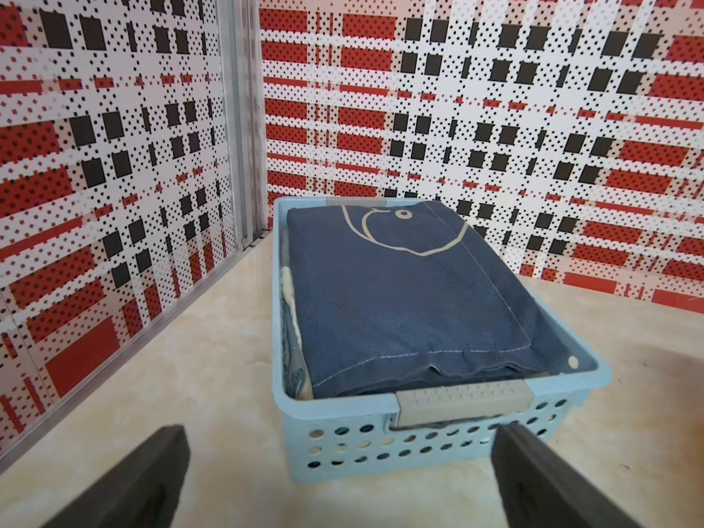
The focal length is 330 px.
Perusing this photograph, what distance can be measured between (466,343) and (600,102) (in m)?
0.346

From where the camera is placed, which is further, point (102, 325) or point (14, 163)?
point (102, 325)

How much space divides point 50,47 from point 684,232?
2.285ft

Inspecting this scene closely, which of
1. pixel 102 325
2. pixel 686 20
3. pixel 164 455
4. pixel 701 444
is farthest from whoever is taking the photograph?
pixel 686 20

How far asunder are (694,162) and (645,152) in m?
0.054

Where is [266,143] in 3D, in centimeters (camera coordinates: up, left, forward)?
(17.7, 13.4, 51.0)

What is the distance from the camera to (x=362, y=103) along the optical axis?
452 millimetres

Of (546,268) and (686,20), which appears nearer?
(686,20)

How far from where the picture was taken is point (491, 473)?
0.239 metres

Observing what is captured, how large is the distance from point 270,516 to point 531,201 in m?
0.459

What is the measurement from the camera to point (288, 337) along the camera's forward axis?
244 mm

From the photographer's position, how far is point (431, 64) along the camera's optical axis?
1.351 feet

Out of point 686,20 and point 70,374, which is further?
point 686,20

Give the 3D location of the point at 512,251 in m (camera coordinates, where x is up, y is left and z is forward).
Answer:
(0.018, -0.240, 0.510)

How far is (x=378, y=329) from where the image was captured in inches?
9.61

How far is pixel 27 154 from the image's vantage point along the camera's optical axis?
23.2cm

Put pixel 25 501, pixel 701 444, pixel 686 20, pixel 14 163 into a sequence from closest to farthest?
pixel 25 501
pixel 14 163
pixel 701 444
pixel 686 20

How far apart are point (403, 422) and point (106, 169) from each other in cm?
32.4

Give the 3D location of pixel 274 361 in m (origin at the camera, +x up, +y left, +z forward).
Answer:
(-0.052, 0.045, 0.191)

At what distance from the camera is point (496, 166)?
1.499 feet

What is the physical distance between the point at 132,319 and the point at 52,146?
184 mm

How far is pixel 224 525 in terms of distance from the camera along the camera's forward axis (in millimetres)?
195

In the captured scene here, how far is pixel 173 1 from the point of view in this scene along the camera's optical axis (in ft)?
1.083
